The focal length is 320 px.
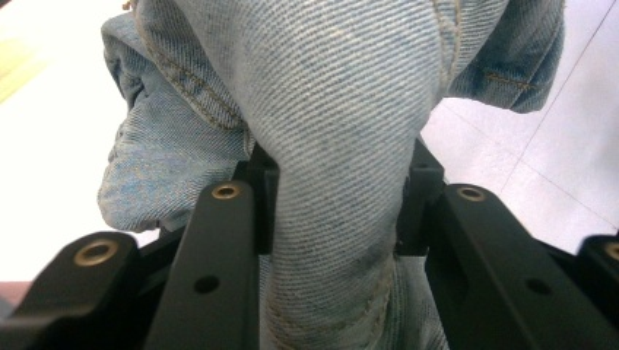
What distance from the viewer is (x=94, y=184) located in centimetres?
26.2

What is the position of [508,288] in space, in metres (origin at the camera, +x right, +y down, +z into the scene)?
(0.033, 0.019, 0.053)

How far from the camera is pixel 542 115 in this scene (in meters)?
0.32

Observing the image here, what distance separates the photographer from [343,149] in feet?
0.23

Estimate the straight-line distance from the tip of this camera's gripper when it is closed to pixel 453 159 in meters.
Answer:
0.23

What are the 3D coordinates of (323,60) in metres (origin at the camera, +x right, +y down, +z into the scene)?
(0.003, -0.023, 0.064)

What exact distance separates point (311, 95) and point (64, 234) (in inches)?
10.94

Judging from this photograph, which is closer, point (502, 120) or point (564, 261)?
point (564, 261)

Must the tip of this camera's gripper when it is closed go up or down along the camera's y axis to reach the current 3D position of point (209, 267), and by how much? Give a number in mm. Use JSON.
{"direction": "down", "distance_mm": 21}

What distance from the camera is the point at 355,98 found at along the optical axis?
0.07m

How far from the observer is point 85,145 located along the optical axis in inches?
10.63

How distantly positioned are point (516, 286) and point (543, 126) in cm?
33.4

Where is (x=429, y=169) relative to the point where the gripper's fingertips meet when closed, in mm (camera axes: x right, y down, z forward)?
(26, 3, -26)

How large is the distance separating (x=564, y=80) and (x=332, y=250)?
0.38m

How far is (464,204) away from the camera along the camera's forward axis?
7.6 centimetres

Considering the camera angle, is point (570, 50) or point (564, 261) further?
point (570, 50)

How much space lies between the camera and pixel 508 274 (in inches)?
2.19

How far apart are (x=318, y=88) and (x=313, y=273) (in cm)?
4.5

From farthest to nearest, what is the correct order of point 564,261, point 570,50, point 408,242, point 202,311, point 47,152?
point 570,50 → point 47,152 → point 408,242 → point 564,261 → point 202,311

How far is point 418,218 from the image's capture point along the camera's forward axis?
0.282 ft

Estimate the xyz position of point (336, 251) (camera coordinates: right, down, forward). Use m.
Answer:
(0.007, 0.019, 0.077)

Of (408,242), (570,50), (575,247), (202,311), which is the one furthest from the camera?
(570,50)

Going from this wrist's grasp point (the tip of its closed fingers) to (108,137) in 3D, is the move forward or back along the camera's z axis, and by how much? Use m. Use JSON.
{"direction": "forward", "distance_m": 0.166}

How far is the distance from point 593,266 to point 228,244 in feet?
0.24

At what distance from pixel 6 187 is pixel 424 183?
0.32 metres

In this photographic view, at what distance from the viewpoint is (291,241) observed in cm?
7.9

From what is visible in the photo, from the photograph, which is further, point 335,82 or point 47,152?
point 47,152
